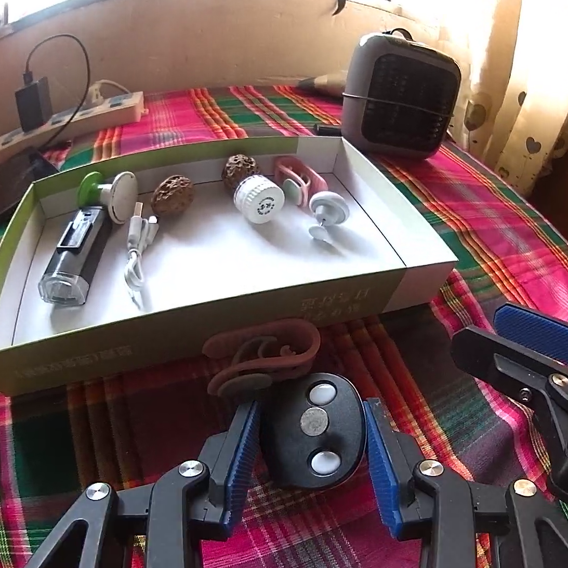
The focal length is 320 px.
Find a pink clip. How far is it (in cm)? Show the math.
Position in the image: (276, 351)
Endpoints: (255, 325), (268, 386)
Span in the image = √((268 − 255)² + (386 − 325)²) = 62 px
True span ≈ 2.6 cm
Depth = focal length × true span ÷ span in the image = 320 × 2.6 ÷ 62 = 13.4 cm
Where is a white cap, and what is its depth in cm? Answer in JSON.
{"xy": [259, 198], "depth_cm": 17.6}
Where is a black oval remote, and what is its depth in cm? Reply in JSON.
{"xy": [311, 417], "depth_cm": 11.5}
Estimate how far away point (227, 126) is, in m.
0.289
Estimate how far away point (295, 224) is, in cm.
19.9
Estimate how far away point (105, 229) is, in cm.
15.9
